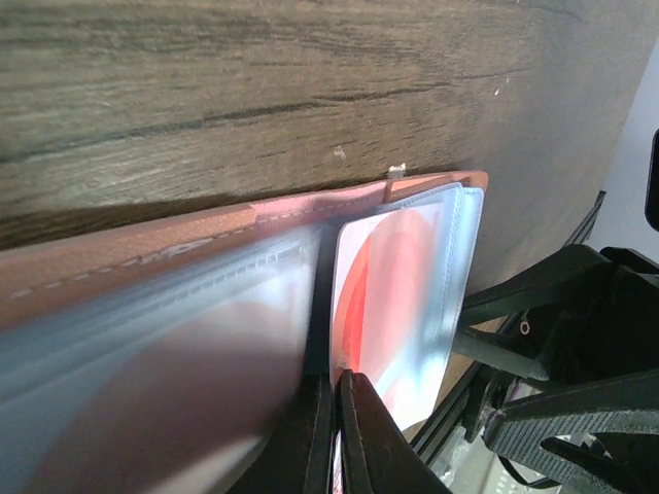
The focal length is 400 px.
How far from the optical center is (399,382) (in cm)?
13.4

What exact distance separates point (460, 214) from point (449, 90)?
0.128 ft

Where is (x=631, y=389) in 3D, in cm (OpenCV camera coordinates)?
(8.7, 4.0, 11.6)

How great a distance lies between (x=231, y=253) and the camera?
0.065 m

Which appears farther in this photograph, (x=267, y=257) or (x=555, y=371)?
(x=555, y=371)

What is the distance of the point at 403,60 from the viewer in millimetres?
90

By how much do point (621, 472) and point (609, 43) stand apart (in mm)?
243

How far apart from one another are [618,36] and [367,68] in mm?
270

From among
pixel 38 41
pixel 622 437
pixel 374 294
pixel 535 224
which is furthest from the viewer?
pixel 535 224

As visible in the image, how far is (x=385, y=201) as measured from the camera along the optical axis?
3.89 inches

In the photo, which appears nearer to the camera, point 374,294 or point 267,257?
point 267,257

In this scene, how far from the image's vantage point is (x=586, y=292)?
168mm

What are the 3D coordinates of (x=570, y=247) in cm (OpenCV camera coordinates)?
(10.4, -0.1, 17.6)

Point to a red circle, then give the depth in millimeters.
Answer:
(396, 279), 111 millimeters

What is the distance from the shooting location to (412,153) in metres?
0.107

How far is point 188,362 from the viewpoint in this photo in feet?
0.208

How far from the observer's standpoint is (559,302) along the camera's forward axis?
17.1 centimetres

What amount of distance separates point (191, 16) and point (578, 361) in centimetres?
19.8
